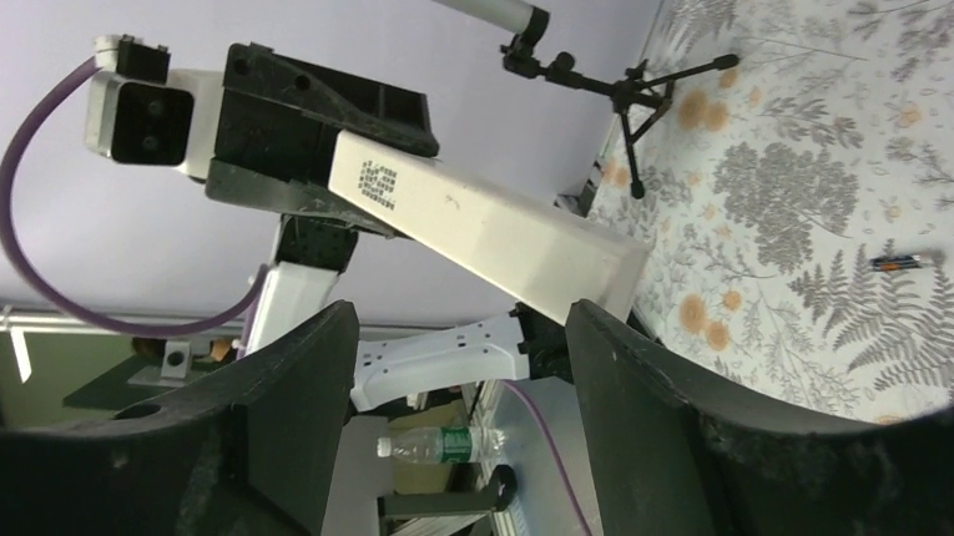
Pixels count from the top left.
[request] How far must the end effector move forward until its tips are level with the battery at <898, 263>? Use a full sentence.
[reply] Projected onto the approach axis, the distance from the fingertips to the battery at <898, 263> comes to 14.0 centimeters.
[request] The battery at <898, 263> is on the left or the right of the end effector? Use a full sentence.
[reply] The battery at <898, 263> lies to the gripper's right.
